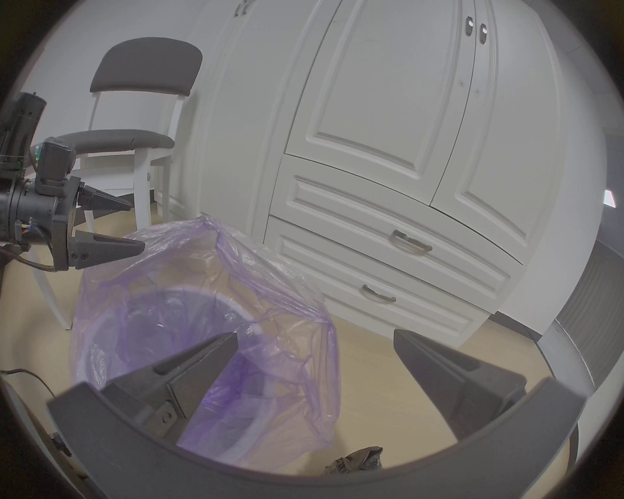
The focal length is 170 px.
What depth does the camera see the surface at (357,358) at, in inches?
17.4 inches

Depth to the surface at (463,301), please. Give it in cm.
38.6 centimetres

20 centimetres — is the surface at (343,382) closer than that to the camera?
No

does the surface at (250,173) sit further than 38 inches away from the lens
No

